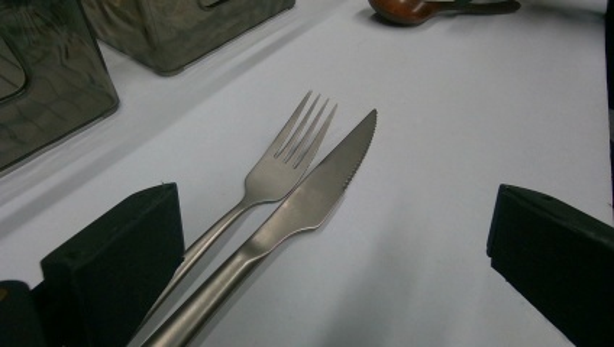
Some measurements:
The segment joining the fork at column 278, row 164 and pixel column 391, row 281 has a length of 79mm.
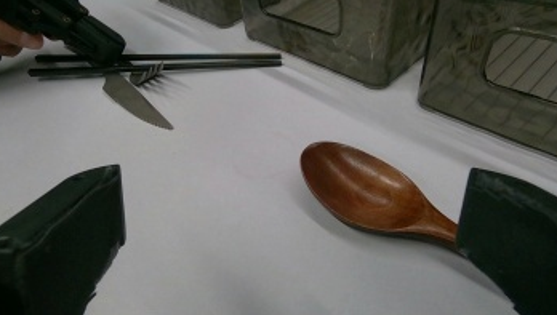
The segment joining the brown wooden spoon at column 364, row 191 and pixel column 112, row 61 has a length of 255mm.
